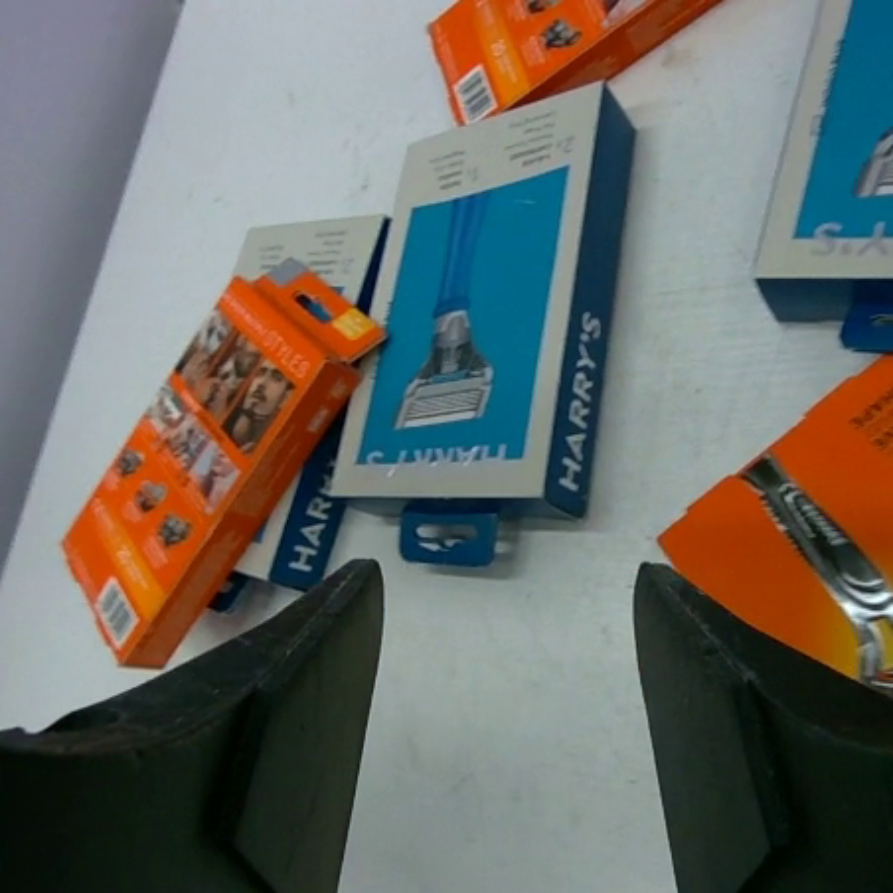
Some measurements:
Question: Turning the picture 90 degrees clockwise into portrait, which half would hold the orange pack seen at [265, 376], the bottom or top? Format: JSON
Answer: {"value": "top"}

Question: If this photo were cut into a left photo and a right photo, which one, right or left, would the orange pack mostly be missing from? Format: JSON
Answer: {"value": "right"}

